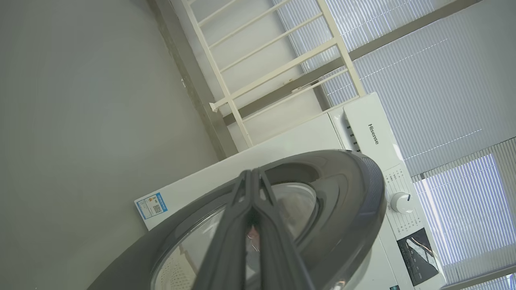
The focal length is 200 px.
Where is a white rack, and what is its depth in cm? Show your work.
Pixel: (336, 41)
Opposite edges: (214, 74), (335, 22)
Size in the image = √((335 − 214)² + (74 − 22)²) = 132 px
Real size ≈ 74.8 cm
Distance from the camera = focal length × real size ÷ size in the image = 200 × 74.8 ÷ 132 = 113.3 cm
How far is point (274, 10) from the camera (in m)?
1.11
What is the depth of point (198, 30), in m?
1.17
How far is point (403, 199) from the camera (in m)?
0.46
